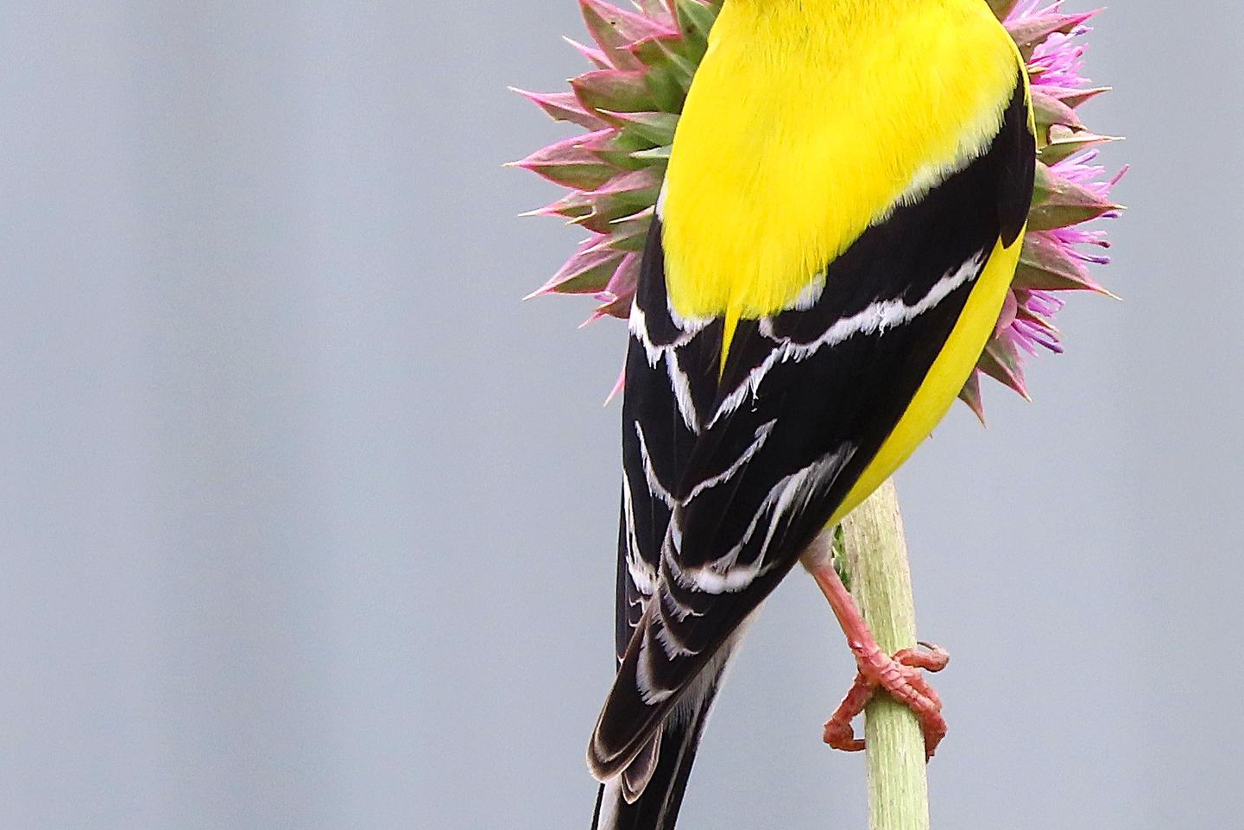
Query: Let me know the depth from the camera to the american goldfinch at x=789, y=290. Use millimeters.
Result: Approximately 276 mm.
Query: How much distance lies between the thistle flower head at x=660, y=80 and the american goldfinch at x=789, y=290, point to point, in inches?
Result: roughly 1.0 in
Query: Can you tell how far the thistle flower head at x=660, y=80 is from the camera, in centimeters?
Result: Somewhere near 28.2 cm.
